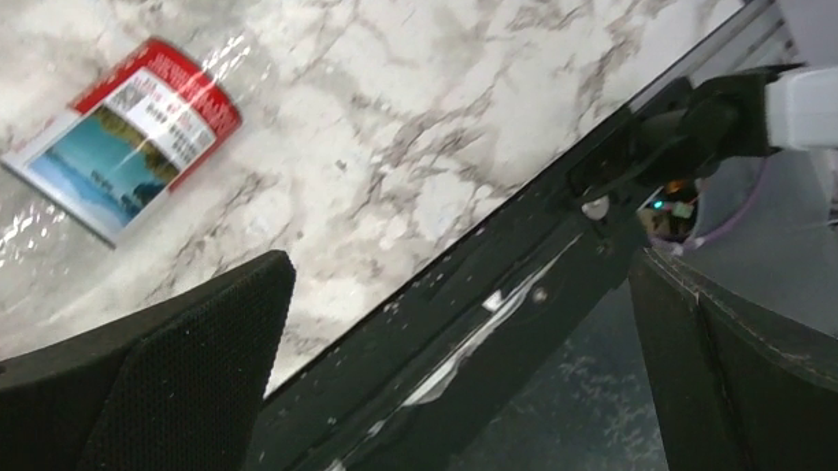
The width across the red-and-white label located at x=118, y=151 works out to 59 mm.
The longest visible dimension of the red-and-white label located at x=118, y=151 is 87 mm.
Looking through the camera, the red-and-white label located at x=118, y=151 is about 273 mm away.
